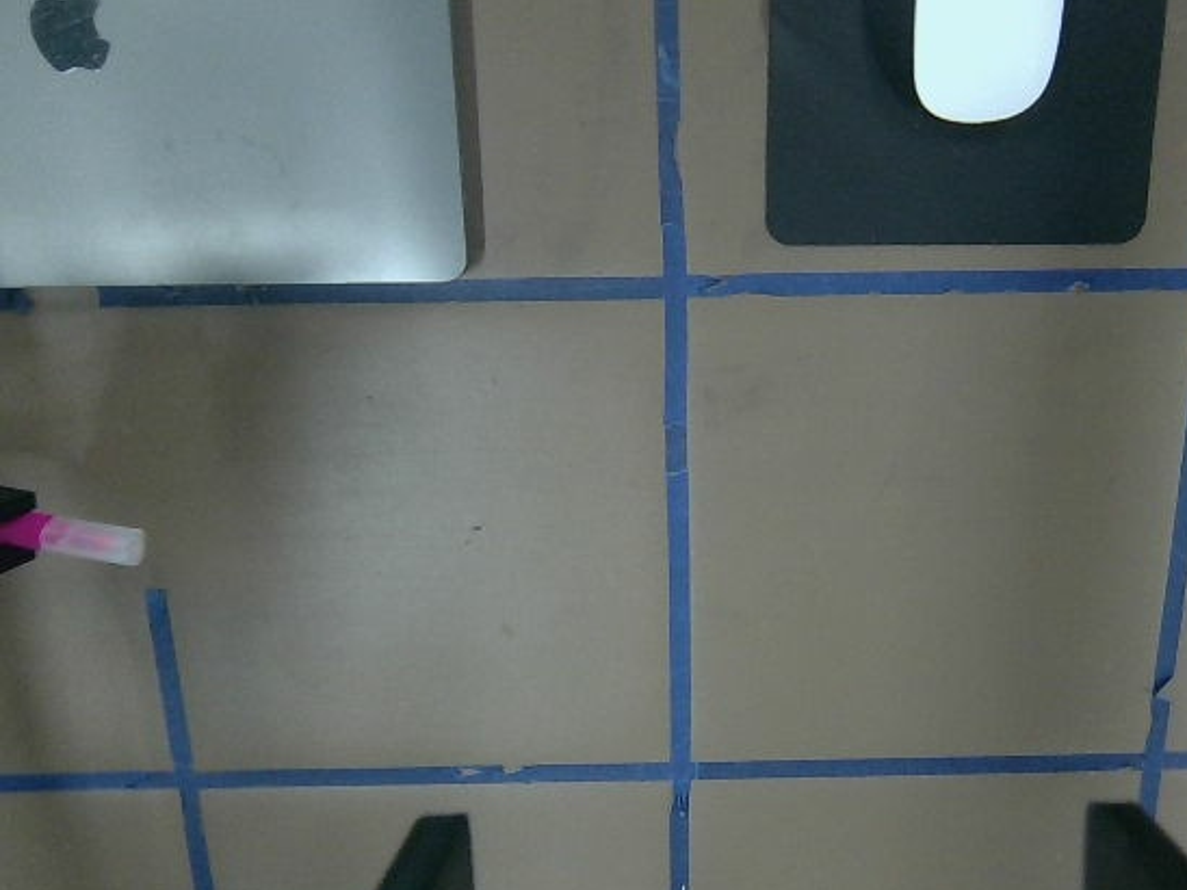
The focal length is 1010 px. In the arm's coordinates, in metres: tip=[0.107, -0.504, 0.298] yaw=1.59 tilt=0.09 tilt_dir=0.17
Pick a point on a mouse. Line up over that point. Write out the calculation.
Mouse: at (984, 7)
Where the gripper would land: (714, 457)
Offset right in the image ≈ 0.108 m
Offset up in the image ≈ 0.183 m
Image right, in the arm's axes = (cos(yaw), sin(yaw)) = (cos(1.59), sin(1.59)) = (-0.019, 1.000)
Image up, in the arm's axes = (-sin(yaw), cos(yaw)) = (-1.000, -0.019)
Move = offset right * image right + offset up * image up = 0.108 * (-0.019, 1.000) + 0.183 * (-1.000, -0.019) = (-0.185, 0.105) m
Goal = tip + move = (0.107, -0.504) + (-0.185, 0.105) = (-0.078, -0.399) m
Length of the move = sqrt((-0.185)^2 + 0.105^2) = 0.213 m
Already lined up (within 0.02 m)? 0.213 >= 0.02, so no
